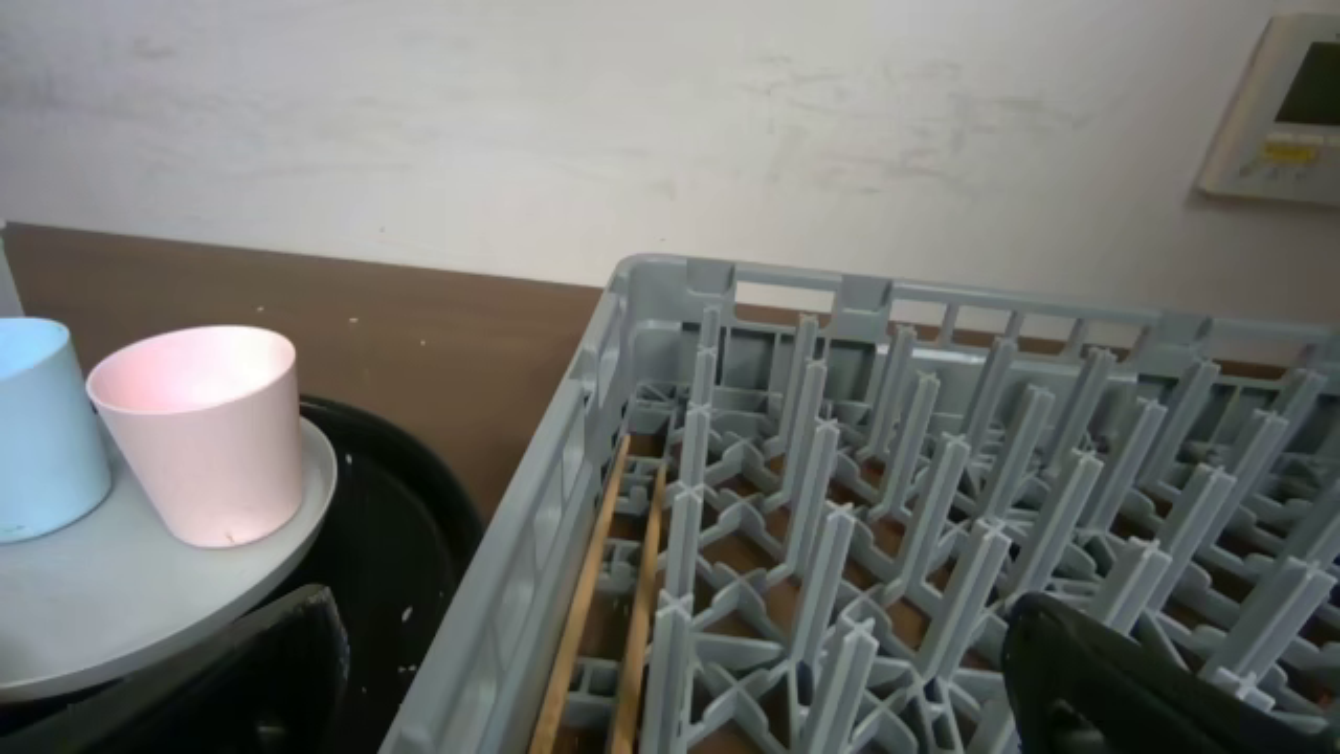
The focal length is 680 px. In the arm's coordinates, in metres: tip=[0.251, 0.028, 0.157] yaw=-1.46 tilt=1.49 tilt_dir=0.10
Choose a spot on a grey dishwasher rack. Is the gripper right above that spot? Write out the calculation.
Grey dishwasher rack: at (945, 482)
Where the gripper would land: below the image
Gap right in the image ≈ 0.127 m
Gap up in the image ≈ 0.166 m
Image right, in the arm's axes = (cos(yaw), sin(yaw)) = (cos(-1.46), sin(-1.46)) = (0.111, -0.994)
Image up, in the arm's axes = (-sin(yaw), cos(yaw)) = (0.994, 0.111)
Move = gap right × image right + gap up × image up = 0.127 × (0.111, -0.994) + 0.166 × (0.994, 0.111) = (0.179, -0.108) m
New position = tip + move = (0.251, 0.028) + (0.179, -0.108) = (0.430, -0.080) m
Length of the move = √(0.179² + (-0.108)²) = 0.209 m
Lined up (within 0.02 m)? 0.209 ≥ 0.02, so no
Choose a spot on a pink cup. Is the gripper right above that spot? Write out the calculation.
Pink cup: at (199, 428)
Where the gripper would land: below the image
Gap right in the image ≈ -0.181 m
Gap up in the image ≈ 0.158 m
Image right, in the arm's axes = (cos(yaw), sin(yaw)) = (cos(-1.46), sin(-1.46)) = (0.111, -0.994)
Image up, in the arm's axes = (-sin(yaw), cos(yaw)) = (0.994, 0.111)
Move = gap right × image right + gap up × image up = -0.181 × (0.111, -0.994) + 0.158 × (0.994, 0.111) = (0.137, 0.197) m
New position = tip + move = (0.251, 0.028) + (0.137, 0.197) = (0.388, 0.225) m
Length of the move = √(0.137² + 0.197²) = 0.240 m
Lined up (within 0.02 m)? 0.240 ≥ 0.02, so no
